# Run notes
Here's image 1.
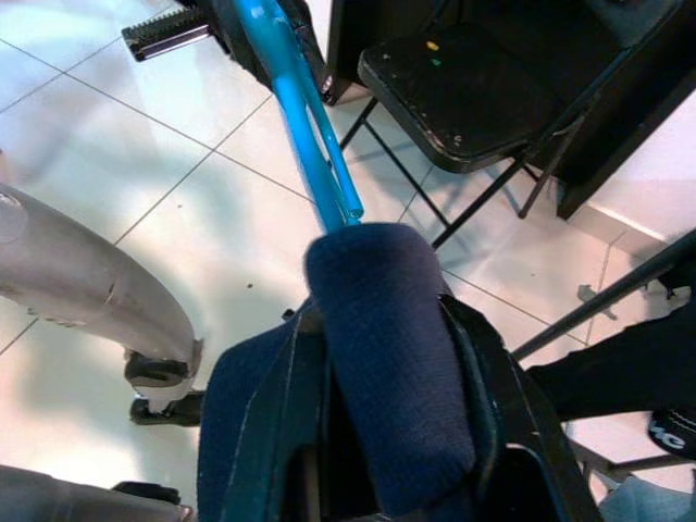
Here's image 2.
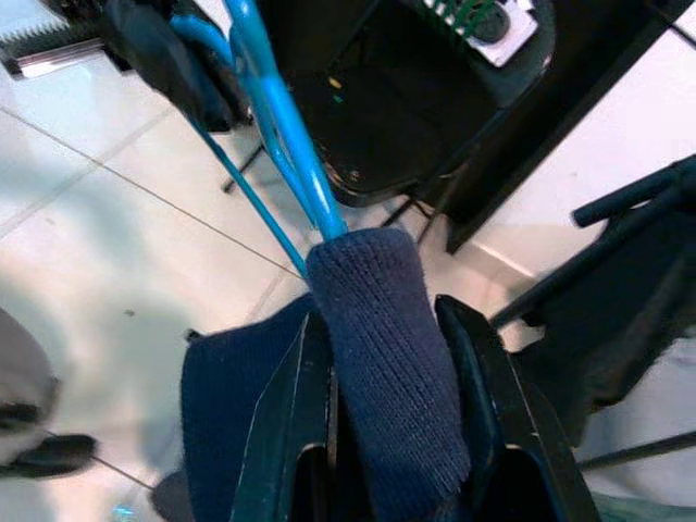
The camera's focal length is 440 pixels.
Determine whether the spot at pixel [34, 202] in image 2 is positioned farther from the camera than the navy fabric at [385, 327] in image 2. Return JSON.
{"value": true}
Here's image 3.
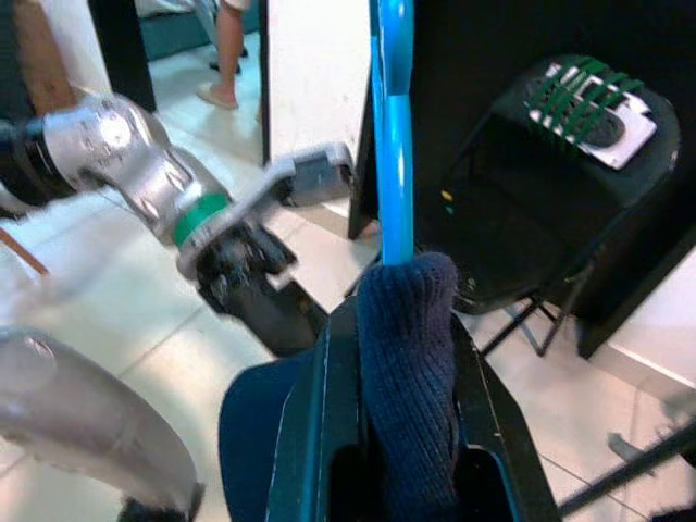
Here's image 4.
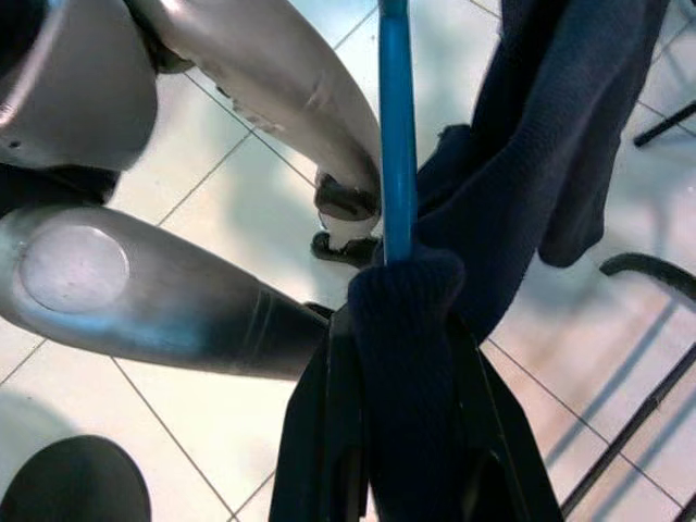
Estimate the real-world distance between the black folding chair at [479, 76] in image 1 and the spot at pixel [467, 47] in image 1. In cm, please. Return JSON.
{"value_cm": 10.0}
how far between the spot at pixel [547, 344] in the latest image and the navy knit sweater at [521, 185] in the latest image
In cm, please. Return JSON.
{"value_cm": 66.9}
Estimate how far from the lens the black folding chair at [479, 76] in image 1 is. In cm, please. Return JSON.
{"value_cm": 91.2}
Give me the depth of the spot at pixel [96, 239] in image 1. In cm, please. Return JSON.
{"value_cm": 42.8}
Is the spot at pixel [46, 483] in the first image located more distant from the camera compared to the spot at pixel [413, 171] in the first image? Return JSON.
{"value": false}
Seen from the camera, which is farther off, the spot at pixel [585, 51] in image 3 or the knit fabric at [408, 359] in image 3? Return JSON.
{"value": "spot at pixel [585, 51] in image 3"}
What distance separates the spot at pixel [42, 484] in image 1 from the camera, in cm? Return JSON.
{"value_cm": 34.7}
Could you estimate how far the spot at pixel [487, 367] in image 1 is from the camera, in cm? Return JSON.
{"value_cm": 7.5}
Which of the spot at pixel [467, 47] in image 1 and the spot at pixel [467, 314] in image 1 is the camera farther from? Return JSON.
{"value": "spot at pixel [467, 47] in image 1"}
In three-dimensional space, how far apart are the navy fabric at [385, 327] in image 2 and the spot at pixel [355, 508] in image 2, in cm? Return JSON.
{"value_cm": 3.2}
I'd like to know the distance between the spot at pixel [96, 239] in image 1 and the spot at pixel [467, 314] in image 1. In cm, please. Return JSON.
{"value_cm": 44.0}
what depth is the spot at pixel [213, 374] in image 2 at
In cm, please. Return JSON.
{"value_cm": 12.3}
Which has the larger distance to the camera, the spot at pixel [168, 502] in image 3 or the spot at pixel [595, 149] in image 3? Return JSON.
{"value": "spot at pixel [595, 149] in image 3"}
